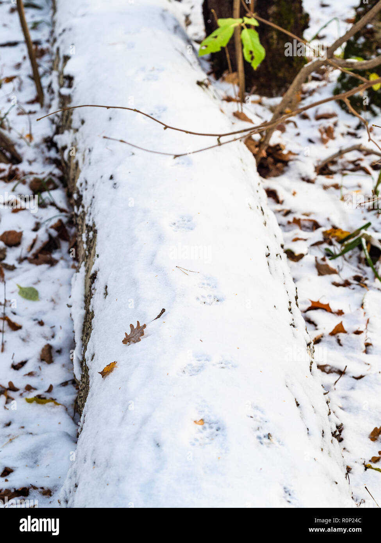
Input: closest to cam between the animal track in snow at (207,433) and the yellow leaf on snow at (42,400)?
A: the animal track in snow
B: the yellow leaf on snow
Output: A: the animal track in snow
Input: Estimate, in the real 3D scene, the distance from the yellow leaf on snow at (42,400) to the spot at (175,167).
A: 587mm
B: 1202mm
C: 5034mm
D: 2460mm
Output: A: 587mm
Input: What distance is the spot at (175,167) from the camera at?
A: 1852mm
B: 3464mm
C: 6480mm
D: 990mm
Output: D: 990mm
